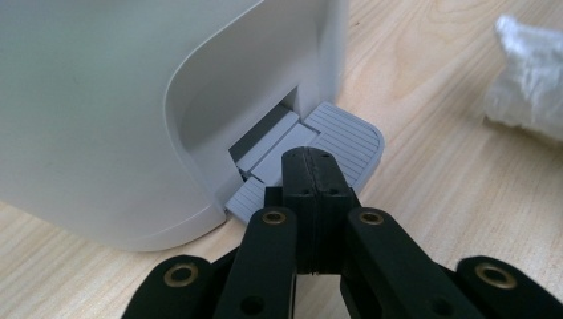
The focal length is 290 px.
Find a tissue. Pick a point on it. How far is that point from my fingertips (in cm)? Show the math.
Where the fingertips would meet: at (306, 178), depth ≈ 11.4 cm
Tissue: at (525, 93), depth ≈ 10.7 cm
Forward = object depth - fingertip depth = 10.7 - 11.4 = -0.7 cm
Right of the fingertips ≈ 8.1 cm
Down from the fingertips ≈ -3.2 cm
Straight-line distance = sqrt(forward^2 + right^2 + down^2) = sqrt((-0.7)^2 + 8.1^2 + (-3.2)^2) = 8.7 cm
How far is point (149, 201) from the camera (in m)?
0.090
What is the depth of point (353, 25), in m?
0.195
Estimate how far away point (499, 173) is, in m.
0.117
